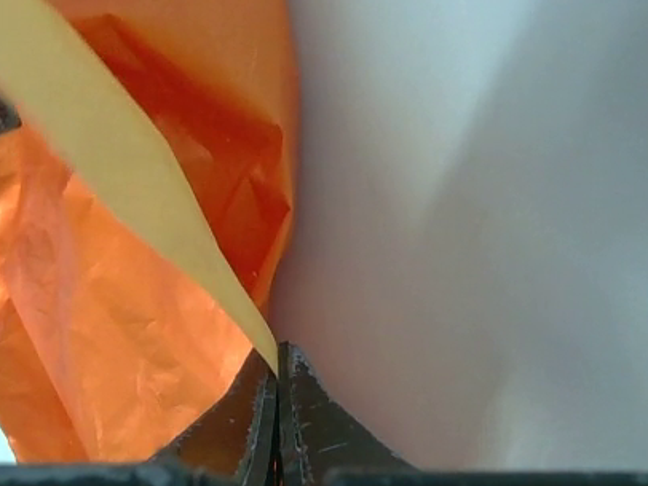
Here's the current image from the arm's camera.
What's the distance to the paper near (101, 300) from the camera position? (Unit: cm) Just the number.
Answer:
20.8
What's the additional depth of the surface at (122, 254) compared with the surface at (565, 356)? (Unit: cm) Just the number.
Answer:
4.5
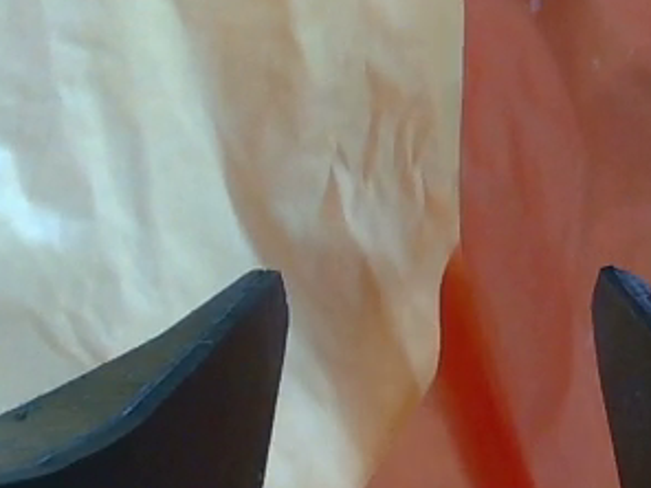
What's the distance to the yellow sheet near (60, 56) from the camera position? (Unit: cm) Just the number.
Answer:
27.0
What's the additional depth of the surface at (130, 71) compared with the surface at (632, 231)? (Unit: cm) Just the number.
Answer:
5.1
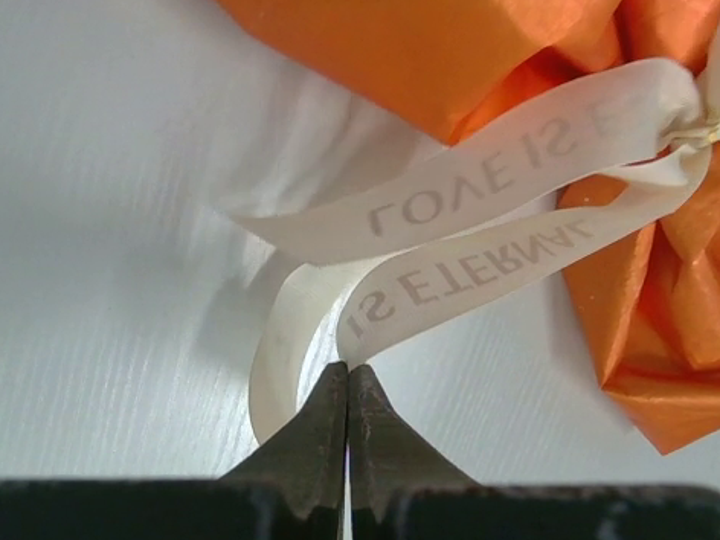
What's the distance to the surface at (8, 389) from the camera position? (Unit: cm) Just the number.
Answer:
15.3
